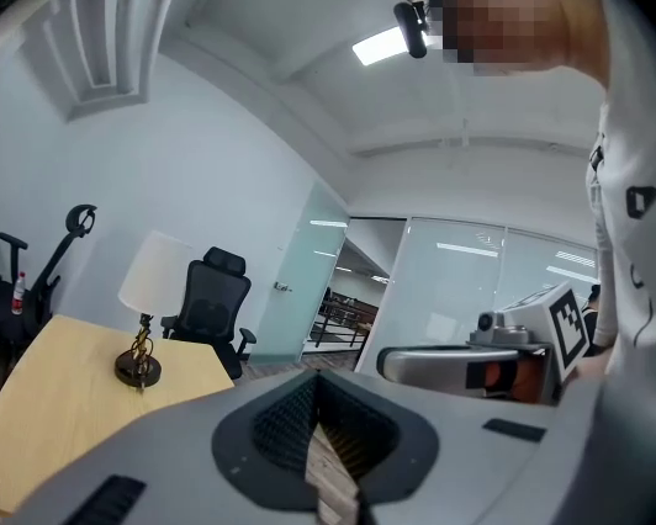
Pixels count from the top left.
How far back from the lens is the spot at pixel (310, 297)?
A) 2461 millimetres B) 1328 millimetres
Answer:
A) 2461 millimetres
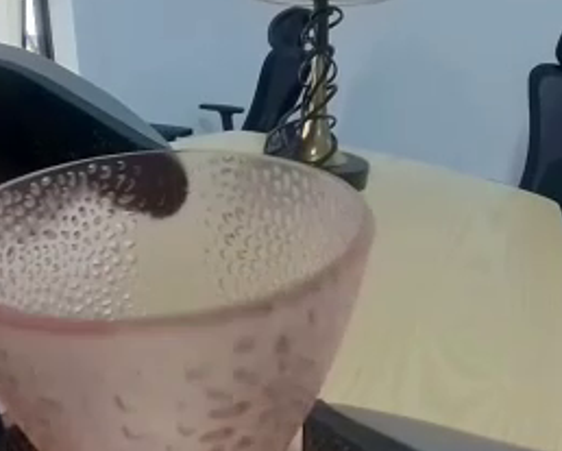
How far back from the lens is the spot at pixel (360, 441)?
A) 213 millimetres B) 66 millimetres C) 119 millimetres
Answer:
B) 66 millimetres
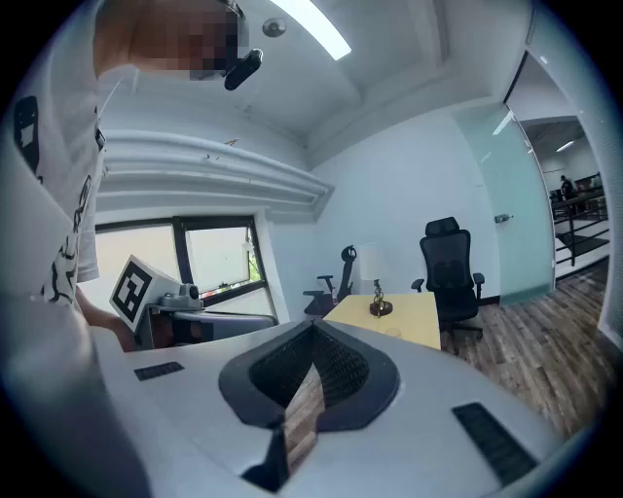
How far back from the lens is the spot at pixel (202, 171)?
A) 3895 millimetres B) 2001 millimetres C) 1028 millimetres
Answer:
C) 1028 millimetres
